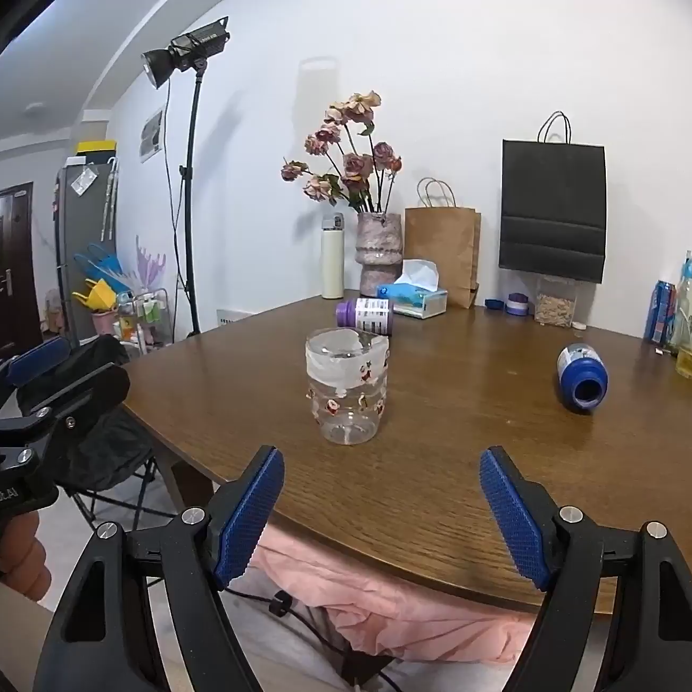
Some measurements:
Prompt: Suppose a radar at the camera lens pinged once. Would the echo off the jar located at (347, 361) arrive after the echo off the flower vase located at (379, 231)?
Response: no

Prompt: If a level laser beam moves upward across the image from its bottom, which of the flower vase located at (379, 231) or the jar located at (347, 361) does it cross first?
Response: the jar

